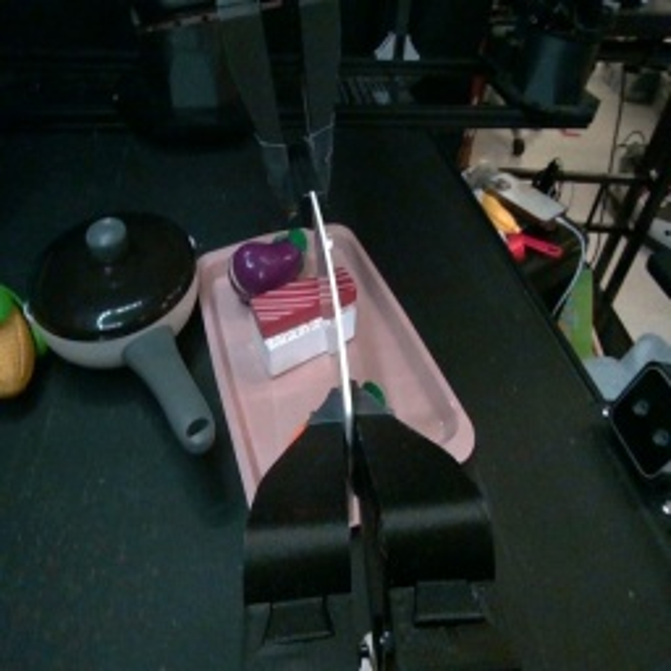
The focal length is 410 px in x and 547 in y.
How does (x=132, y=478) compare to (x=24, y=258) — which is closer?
(x=132, y=478)

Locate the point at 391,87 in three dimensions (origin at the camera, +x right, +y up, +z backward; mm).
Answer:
(102, 303, -655)

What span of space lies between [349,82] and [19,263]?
50.0 cm

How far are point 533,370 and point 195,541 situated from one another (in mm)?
264

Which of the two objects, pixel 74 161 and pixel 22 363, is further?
pixel 74 161

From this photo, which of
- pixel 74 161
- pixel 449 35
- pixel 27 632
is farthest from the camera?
pixel 449 35

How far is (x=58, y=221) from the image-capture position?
39.3cm

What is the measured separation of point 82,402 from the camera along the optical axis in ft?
0.900

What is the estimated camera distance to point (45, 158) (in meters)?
0.460

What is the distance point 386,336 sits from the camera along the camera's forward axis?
1.084 ft

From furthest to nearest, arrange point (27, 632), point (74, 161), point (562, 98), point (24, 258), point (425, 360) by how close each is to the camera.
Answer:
point (562, 98) → point (74, 161) → point (24, 258) → point (425, 360) → point (27, 632)

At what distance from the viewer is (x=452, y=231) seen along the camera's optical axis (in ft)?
1.420

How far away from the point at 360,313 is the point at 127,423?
0.187 meters

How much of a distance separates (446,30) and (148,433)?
2.224ft

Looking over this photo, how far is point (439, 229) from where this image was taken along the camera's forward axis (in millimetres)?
433

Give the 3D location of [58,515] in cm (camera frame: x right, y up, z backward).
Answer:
(-15.3, -7.5, -22.9)

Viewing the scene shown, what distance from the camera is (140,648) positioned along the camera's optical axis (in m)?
0.195

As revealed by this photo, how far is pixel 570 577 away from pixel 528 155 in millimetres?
2369

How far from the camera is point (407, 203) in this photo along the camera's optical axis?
1.509 ft

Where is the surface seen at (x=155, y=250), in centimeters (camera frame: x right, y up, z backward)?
(-12.9, 5.0, -30.4)

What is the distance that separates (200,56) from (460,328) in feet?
1.256

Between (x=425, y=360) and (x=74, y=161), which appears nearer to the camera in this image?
(x=425, y=360)

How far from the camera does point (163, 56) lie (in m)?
0.477
